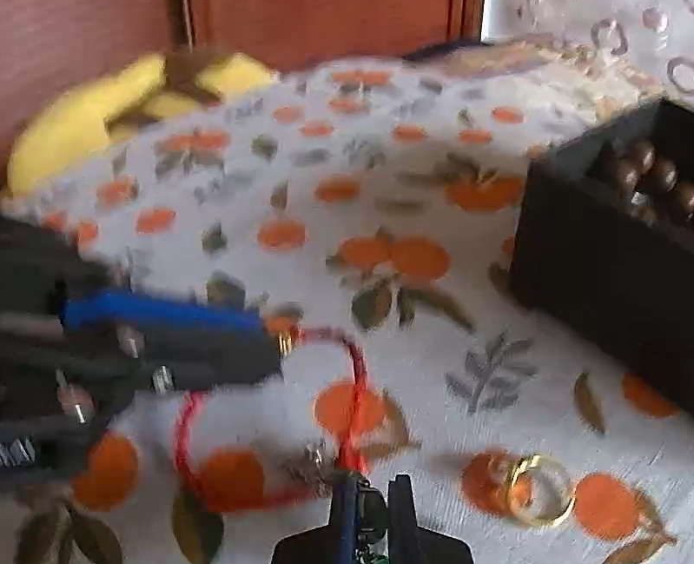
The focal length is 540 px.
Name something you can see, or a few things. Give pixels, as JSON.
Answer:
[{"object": "gold ring", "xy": [540, 488]}, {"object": "green charm", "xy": [375, 523]}]

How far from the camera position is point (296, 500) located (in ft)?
0.450

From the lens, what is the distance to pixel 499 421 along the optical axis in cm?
15.3

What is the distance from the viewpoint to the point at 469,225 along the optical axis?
0.228 metres

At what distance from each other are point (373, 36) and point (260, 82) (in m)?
0.607

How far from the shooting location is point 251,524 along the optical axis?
0.132 meters

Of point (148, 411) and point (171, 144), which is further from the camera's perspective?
point (171, 144)

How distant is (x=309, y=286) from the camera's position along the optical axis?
0.665 feet

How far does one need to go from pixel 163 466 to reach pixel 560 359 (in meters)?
0.133

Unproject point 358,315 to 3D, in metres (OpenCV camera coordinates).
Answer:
(0.004, 0.012, 0.190)

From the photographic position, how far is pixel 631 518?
0.408ft

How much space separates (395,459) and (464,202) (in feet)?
0.448

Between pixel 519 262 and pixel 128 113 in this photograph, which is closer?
pixel 519 262

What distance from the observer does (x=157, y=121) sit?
524 millimetres

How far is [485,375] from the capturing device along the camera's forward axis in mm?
166

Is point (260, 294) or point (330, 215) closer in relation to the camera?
point (260, 294)

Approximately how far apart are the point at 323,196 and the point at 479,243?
7.7 cm

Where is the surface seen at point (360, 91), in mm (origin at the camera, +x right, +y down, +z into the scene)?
(8, -131, 352)
